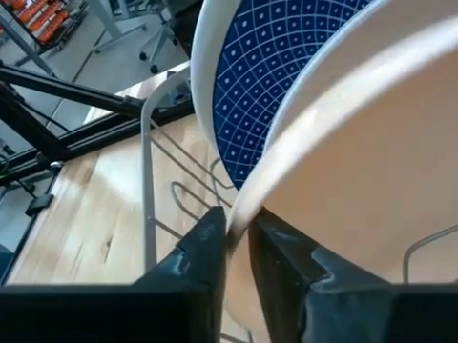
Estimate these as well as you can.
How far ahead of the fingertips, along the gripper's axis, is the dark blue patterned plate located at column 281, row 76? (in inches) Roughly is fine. ~4 in
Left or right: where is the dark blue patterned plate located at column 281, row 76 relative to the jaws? right
